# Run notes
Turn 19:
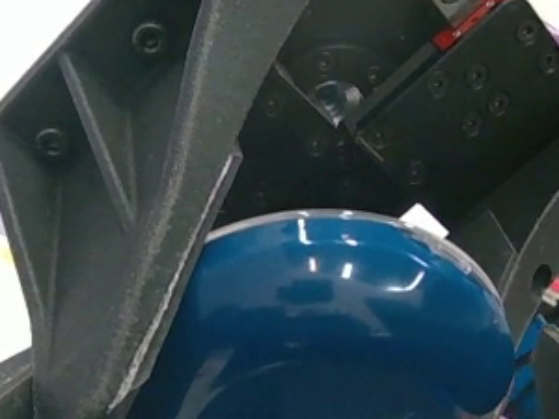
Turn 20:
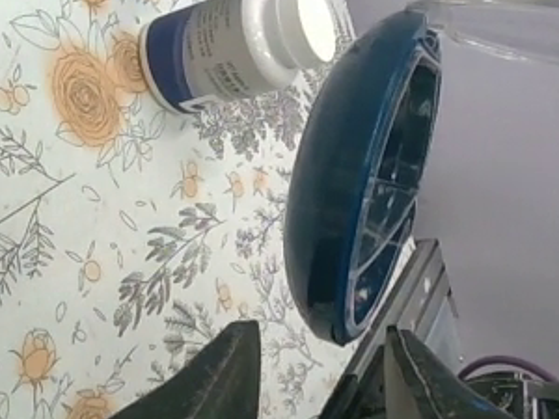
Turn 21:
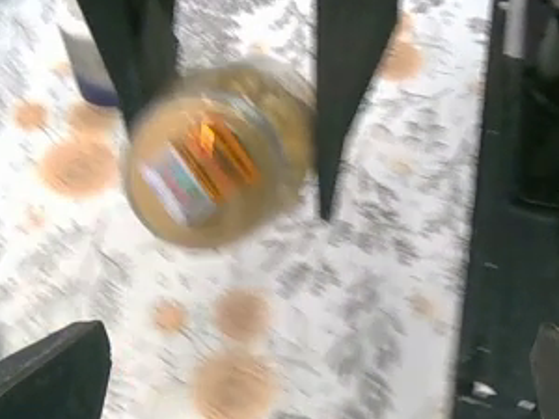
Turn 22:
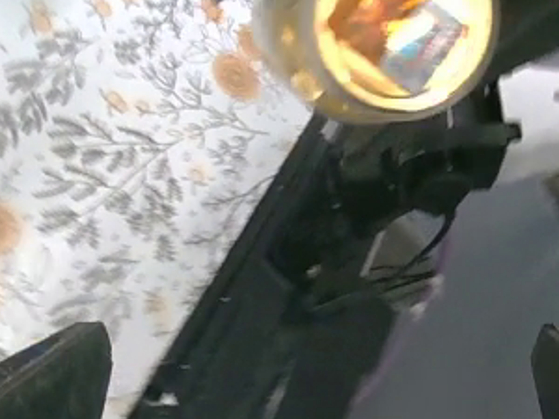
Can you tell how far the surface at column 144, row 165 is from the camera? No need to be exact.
Roughly 46 centimeters from the viewpoint.

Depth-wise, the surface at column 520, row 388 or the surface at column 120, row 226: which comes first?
the surface at column 120, row 226

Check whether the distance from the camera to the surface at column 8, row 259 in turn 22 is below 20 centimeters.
No

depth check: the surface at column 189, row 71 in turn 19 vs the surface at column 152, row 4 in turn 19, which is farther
The surface at column 152, row 4 in turn 19 is further.

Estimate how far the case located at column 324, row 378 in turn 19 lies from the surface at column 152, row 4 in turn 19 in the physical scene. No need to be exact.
It's about 8 centimeters.

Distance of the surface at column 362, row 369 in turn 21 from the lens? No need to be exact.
37 centimeters from the camera.

